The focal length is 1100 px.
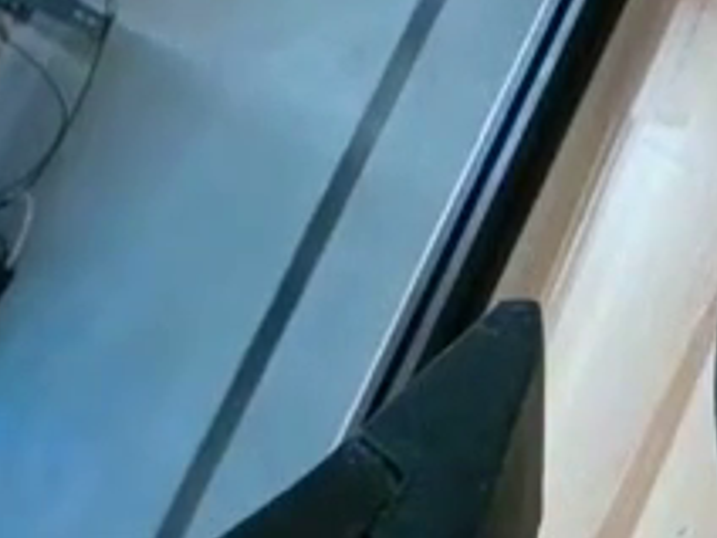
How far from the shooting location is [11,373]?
266.2 centimetres

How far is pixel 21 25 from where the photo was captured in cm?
327.0

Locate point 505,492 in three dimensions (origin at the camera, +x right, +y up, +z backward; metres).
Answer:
(0.010, -0.015, -0.075)

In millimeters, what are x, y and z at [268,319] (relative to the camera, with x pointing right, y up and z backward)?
(-150, -86, -2020)

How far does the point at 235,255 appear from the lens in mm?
2173

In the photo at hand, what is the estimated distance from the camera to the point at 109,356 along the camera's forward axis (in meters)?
2.376

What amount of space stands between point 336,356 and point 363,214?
0.256 m

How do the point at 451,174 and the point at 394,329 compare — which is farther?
the point at 451,174

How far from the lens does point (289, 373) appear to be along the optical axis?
6.292ft

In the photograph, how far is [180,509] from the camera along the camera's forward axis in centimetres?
200.5

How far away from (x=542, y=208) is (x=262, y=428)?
5.131 feet

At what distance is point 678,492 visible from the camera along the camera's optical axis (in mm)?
319

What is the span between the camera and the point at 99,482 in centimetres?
221.8

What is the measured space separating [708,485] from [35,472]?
225.7 centimetres

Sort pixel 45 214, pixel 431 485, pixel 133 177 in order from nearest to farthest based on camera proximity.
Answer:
pixel 431 485
pixel 133 177
pixel 45 214

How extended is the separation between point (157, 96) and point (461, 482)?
8.818ft

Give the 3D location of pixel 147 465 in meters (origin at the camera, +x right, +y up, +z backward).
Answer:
(-0.372, -0.351, -2.127)

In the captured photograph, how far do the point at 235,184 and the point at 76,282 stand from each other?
535mm

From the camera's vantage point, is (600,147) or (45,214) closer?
(600,147)

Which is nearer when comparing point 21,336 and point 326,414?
point 326,414

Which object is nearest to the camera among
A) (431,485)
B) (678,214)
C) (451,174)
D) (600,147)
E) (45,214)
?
(431,485)

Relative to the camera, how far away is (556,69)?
40.0 centimetres

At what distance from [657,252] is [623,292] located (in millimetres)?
18
